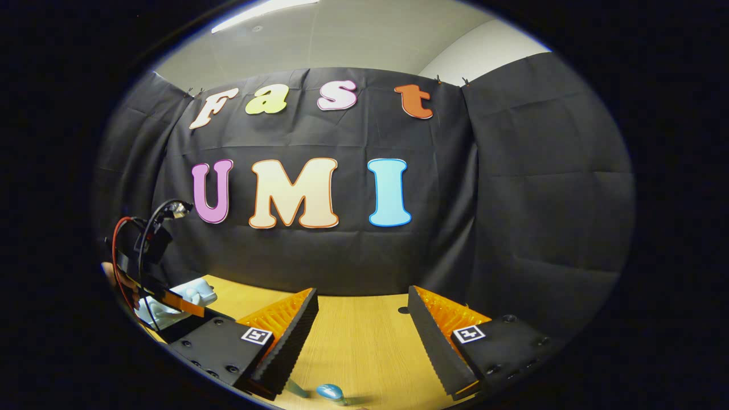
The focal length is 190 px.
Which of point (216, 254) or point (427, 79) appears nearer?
point (216, 254)

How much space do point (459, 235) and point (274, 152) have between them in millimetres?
979

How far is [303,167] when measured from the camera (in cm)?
70.8

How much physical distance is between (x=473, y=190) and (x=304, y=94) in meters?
1.046

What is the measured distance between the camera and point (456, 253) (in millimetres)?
808

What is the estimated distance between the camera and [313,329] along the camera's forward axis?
0.465m

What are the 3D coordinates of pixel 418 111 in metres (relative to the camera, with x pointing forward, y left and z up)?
(0.801, -0.286, 0.585)

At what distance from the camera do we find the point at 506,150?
2.058ft

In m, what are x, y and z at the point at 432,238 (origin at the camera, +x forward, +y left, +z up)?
(0.786, -0.315, -0.148)

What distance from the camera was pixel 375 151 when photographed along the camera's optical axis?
76.6 centimetres

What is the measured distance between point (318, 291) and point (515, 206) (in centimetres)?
97.5

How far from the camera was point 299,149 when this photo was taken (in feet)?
2.323

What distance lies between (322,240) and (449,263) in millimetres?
623

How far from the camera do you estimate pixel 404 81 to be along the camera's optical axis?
0.802 meters

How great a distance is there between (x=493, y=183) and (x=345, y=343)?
3.180 feet

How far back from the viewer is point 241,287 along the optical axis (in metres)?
0.658

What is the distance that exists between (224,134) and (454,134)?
1199 mm

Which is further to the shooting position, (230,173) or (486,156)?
(486,156)

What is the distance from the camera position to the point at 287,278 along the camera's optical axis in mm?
696

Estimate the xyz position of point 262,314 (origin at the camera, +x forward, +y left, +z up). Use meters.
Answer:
(0.093, 0.071, -0.084)
